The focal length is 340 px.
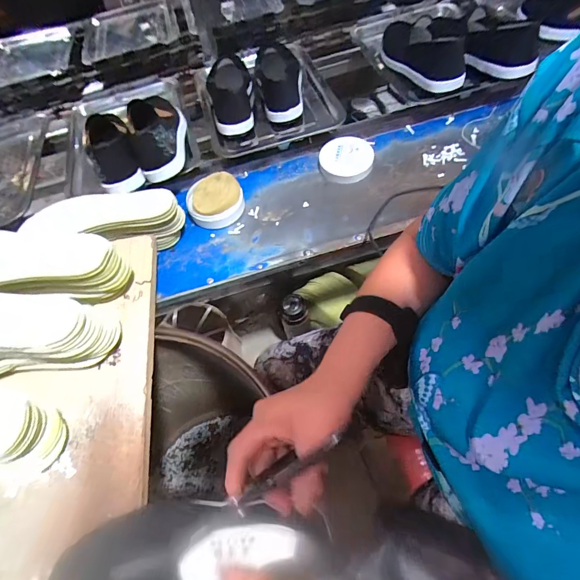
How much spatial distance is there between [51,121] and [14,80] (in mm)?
307

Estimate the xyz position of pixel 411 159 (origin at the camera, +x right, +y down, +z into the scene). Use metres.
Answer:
(0.237, -0.255, 0.673)

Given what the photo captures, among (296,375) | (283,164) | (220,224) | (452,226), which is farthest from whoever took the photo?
(283,164)

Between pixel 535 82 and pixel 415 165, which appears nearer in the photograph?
pixel 535 82

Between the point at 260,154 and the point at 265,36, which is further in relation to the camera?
the point at 265,36

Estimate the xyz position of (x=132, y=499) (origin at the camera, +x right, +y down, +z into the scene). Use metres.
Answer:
(-0.176, 0.234, 0.385)

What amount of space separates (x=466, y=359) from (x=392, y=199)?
437 mm

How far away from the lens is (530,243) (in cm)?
20.4

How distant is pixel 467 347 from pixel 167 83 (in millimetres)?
937

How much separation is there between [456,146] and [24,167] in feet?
3.377

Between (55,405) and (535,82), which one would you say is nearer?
(535,82)

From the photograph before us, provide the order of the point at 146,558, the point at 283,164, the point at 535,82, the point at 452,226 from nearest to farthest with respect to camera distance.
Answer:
the point at 535,82 → the point at 452,226 → the point at 146,558 → the point at 283,164

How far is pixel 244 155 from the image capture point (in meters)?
0.667

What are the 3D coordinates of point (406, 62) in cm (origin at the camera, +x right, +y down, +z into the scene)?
(24.4, -47.9, 72.4)

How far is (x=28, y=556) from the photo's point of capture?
0.361 metres

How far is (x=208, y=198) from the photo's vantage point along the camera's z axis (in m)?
0.640

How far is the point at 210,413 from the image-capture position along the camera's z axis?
3.334ft

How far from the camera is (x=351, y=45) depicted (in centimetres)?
91.1

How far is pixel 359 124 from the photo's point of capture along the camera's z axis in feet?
2.306

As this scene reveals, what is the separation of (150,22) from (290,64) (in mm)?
1008

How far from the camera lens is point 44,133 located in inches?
33.66

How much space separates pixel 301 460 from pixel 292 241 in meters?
0.411

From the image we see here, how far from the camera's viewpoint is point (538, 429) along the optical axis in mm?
213
